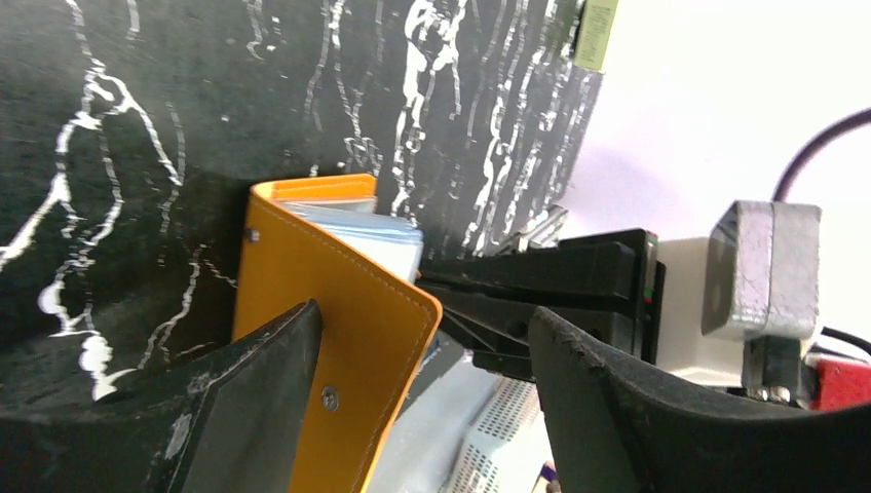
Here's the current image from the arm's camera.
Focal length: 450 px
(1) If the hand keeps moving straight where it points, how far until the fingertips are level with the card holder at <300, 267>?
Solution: ~1.1 cm
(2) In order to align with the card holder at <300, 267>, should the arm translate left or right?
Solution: left
